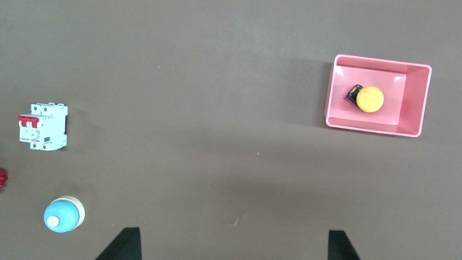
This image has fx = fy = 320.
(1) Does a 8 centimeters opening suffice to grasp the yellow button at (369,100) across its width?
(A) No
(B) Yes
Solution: B
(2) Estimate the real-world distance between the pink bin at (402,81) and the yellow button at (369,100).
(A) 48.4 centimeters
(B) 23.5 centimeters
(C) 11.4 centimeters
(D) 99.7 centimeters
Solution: C
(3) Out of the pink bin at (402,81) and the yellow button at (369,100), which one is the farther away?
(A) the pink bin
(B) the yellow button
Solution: A
